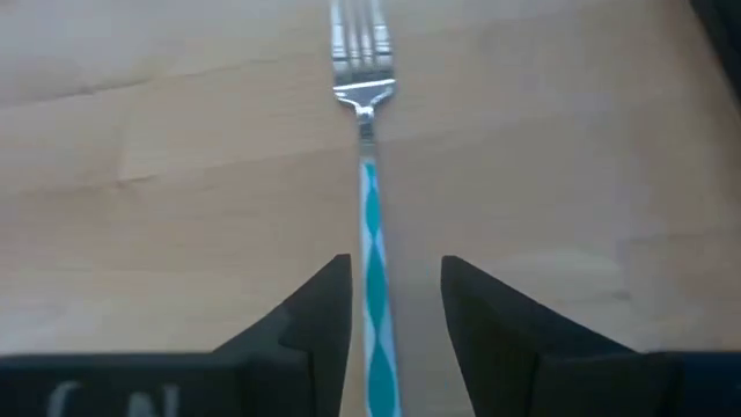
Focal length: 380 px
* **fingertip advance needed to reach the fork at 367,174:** 49 mm
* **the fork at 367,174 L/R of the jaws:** left
